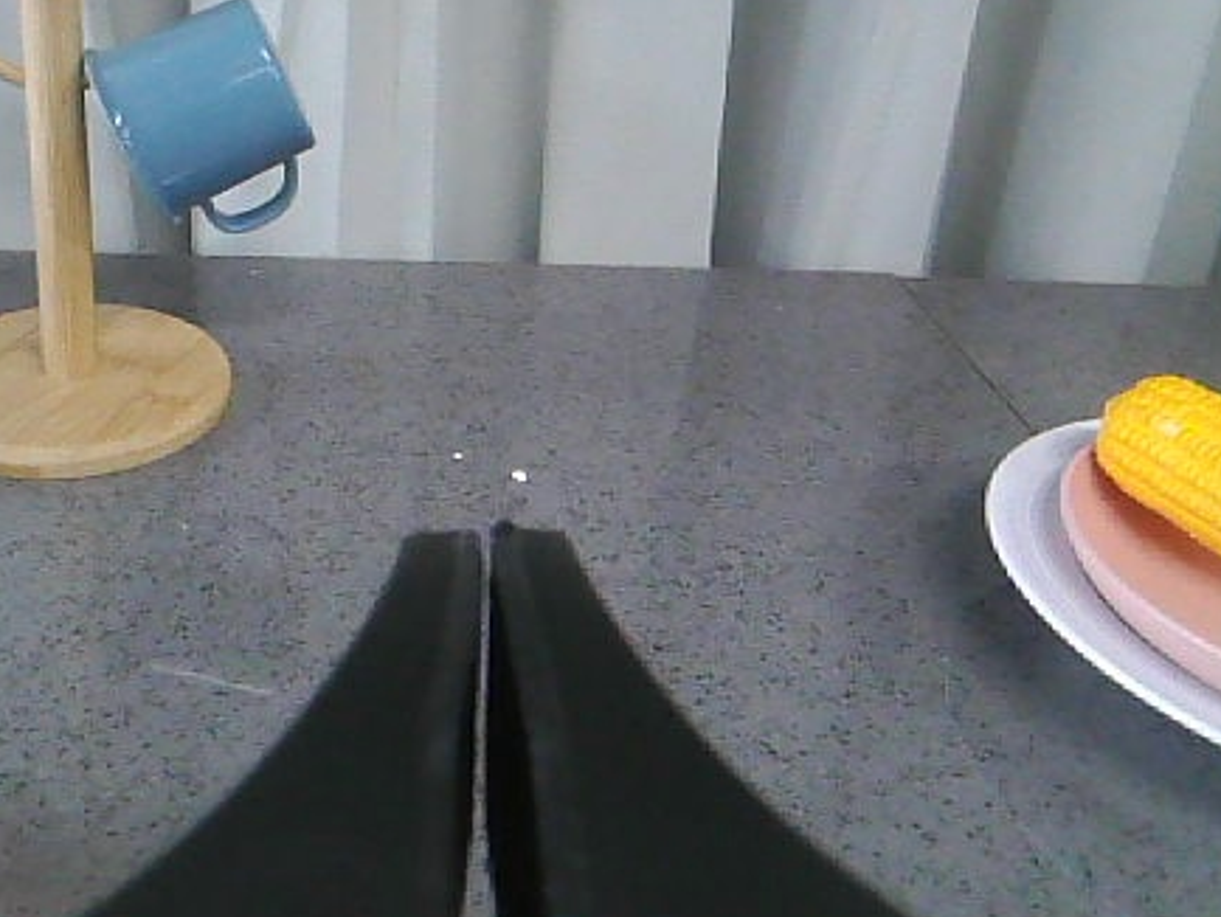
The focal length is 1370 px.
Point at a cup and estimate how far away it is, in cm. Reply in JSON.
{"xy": [198, 97], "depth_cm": 51.6}
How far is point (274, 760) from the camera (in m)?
0.08
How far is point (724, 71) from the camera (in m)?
0.71
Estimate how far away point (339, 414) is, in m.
0.59
